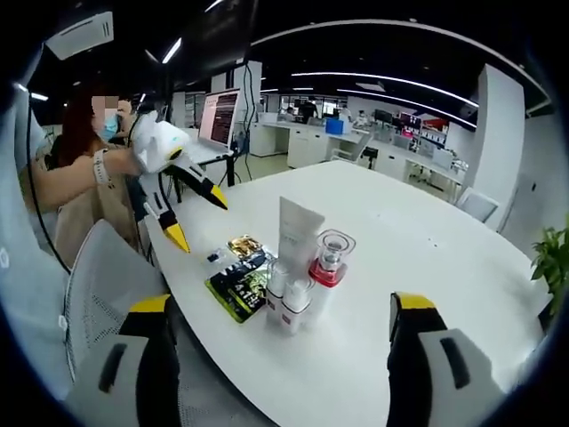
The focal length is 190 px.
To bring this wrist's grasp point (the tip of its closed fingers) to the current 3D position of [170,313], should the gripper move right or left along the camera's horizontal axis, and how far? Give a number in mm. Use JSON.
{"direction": "left", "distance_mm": 73}

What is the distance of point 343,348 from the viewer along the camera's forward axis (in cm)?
21.9

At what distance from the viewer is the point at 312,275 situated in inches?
7.89

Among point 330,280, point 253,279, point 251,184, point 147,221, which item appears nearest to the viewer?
point 330,280

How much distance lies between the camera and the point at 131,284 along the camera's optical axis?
0.700 feet

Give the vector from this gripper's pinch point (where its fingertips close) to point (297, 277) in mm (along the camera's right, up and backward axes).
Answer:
(5, -17, -75)

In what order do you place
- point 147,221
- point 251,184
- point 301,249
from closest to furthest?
point 301,249
point 147,221
point 251,184

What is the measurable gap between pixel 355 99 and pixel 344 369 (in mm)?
6259

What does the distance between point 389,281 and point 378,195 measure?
486 mm

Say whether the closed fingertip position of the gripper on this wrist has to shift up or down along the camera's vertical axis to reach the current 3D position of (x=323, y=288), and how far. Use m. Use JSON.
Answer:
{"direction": "down", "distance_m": 0.029}

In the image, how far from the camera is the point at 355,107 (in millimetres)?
4809

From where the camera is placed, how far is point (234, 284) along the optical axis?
31.8 cm

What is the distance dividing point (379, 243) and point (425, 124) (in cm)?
551.3

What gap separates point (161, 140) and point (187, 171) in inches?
3.35

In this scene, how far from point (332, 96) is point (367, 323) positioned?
6.182 m

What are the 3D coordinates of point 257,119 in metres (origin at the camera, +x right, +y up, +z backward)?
(-0.522, 1.948, -3.516)

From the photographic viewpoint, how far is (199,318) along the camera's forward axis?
0.814 feet

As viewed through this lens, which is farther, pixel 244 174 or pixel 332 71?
pixel 332 71

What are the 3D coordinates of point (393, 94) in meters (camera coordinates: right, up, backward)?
(3.319, 3.570, -4.049)

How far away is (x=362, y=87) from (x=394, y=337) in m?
6.323

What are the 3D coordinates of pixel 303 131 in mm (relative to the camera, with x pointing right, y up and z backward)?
(334, 1317, -2778)

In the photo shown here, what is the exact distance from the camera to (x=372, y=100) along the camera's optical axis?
4480 mm

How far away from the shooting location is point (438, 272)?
0.341 meters

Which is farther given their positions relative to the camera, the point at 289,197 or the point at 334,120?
the point at 334,120

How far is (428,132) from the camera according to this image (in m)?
3.587

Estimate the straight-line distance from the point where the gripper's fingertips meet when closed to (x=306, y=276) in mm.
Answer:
80

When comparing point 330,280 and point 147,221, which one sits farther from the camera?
point 147,221
